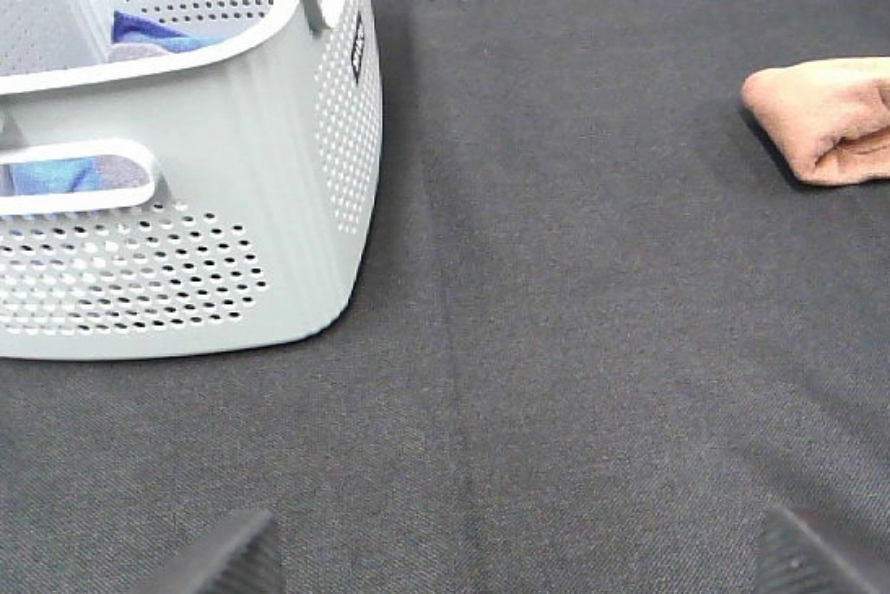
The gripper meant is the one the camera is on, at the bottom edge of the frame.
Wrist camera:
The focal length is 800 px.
How far does the white bin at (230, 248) lie from the point of view of this shot (centimeters)? A rough figure will do. Answer in JSON. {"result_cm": 40}
Which direction and how far sideways to align the fingertips with the white bin (centimeters)? A rough figure will do. Answer in JSON. Positive means left. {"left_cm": 14}
